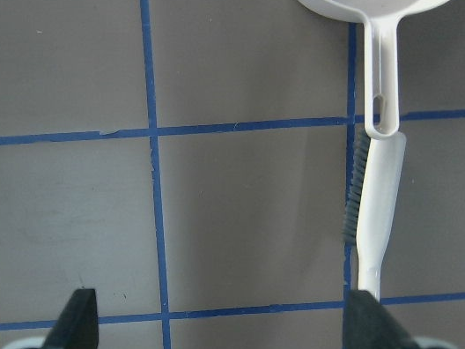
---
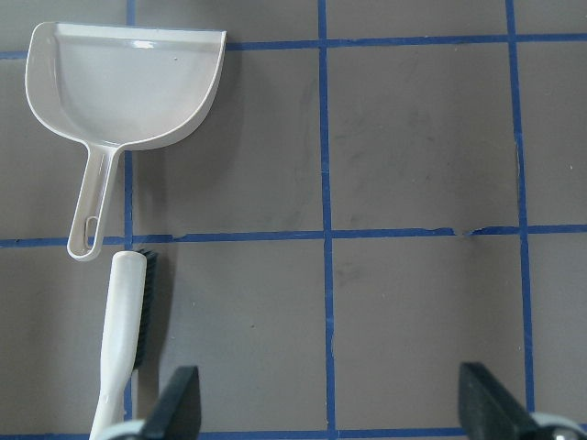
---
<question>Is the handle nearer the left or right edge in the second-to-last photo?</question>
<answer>Right.</answer>
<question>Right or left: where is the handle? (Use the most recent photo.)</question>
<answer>Left.</answer>
